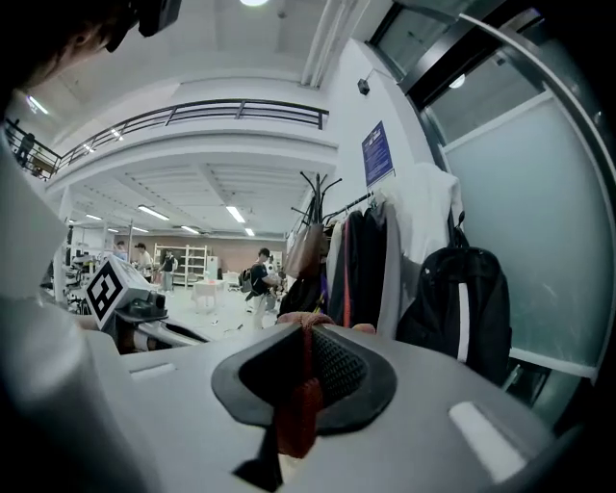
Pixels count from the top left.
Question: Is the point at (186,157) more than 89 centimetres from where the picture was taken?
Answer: yes

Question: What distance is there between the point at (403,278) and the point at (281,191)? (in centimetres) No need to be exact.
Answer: around 296 centimetres

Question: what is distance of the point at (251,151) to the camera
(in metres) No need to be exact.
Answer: around 1.47 metres

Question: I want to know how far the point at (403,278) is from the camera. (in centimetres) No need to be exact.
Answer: around 49 centimetres

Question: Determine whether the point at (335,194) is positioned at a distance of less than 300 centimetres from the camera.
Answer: yes

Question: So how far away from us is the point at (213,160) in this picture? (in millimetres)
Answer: around 1507 millimetres

